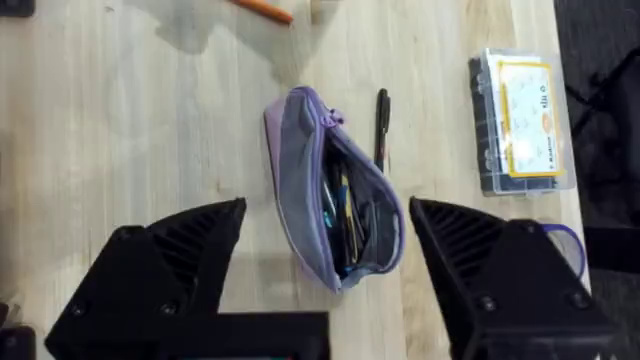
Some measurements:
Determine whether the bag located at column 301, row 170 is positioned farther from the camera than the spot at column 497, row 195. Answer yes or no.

no

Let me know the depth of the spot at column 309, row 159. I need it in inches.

13.5 inches

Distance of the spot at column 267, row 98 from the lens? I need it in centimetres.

42.8 centimetres

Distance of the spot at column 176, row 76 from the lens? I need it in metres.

0.400 metres

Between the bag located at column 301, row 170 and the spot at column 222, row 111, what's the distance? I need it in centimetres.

12.6 centimetres

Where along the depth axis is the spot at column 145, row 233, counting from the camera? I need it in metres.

0.139 metres

